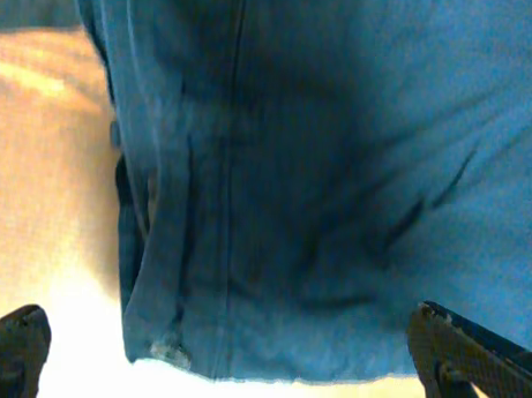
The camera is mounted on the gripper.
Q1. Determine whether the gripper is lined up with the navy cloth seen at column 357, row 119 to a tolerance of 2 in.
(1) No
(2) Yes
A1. (1) No

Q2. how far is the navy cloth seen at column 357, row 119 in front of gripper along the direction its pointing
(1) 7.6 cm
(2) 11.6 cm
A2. (2) 11.6 cm

